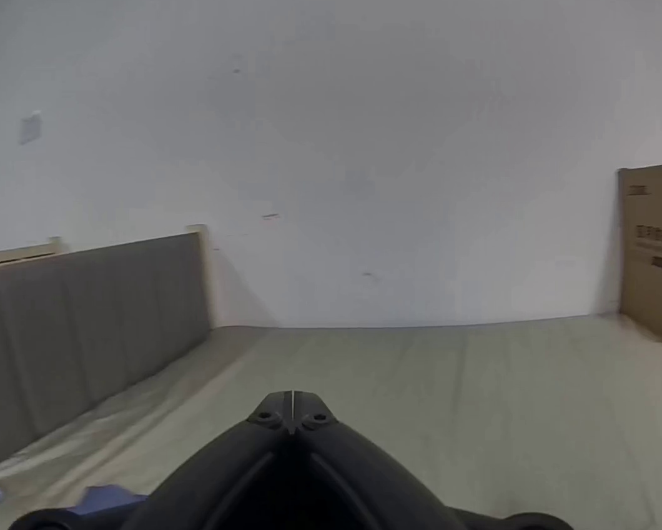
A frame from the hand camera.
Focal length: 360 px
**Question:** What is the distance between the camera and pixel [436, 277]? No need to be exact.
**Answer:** 4 feet

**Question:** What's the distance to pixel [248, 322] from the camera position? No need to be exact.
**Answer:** 4 feet

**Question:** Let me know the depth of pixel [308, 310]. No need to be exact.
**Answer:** 4 feet

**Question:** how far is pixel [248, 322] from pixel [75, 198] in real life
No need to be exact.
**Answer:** 3 feet

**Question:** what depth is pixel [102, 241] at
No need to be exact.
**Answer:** 4 feet

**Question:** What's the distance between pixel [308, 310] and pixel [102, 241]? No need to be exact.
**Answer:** 3 feet

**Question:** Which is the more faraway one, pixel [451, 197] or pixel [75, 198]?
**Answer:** Pixel [75, 198]

